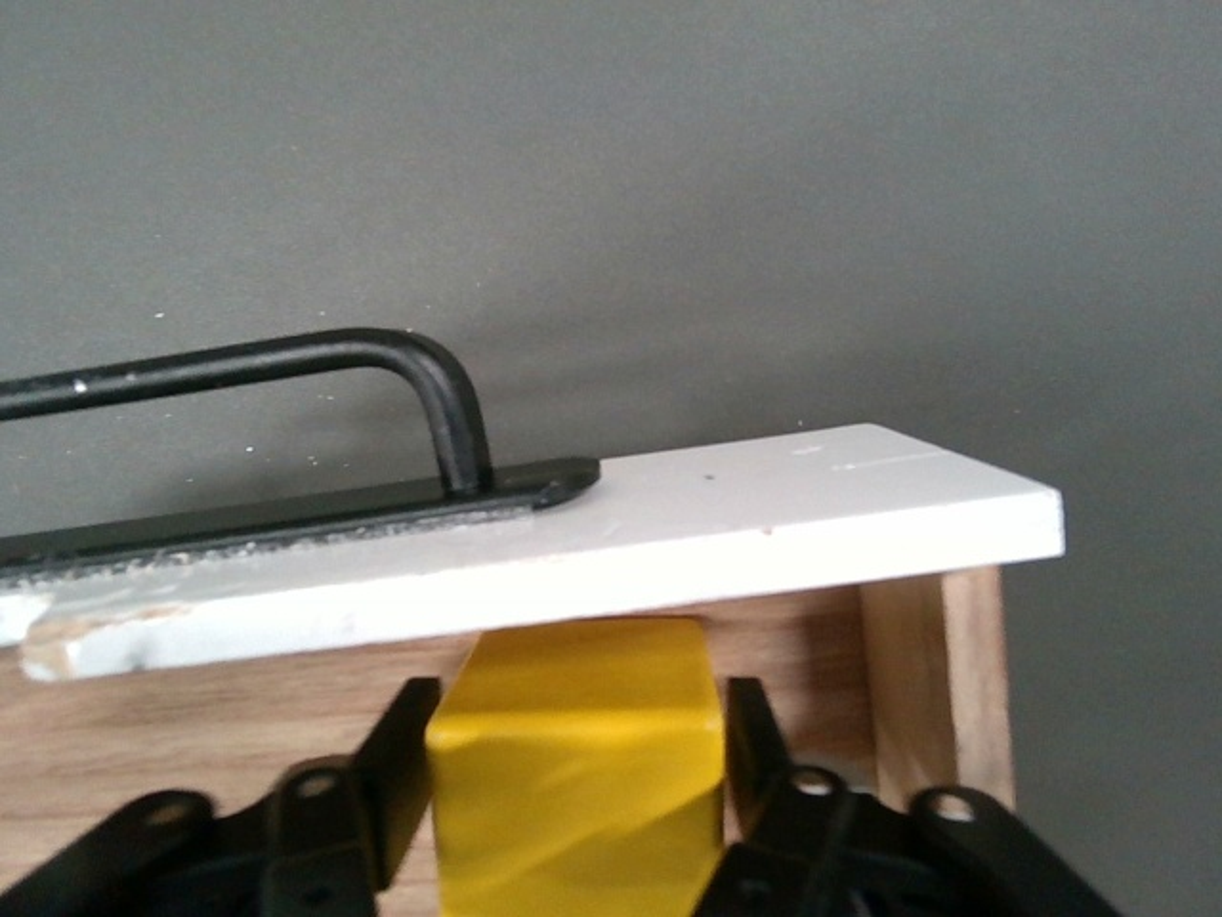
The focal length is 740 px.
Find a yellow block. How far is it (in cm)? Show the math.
Position in the image: (575, 736)
Edges: (430, 767), (722, 767)
Span in the image = 722 - 430 = 292 px
True span: about 4.8 cm
Depth = focal length * true span / span in the image = 740 * 4.8 / 292 = 12.2 cm
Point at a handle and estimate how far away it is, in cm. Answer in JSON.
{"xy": [409, 354], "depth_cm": 13.1}
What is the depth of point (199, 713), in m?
0.178
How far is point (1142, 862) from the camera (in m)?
0.305
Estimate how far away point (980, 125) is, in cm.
25.6
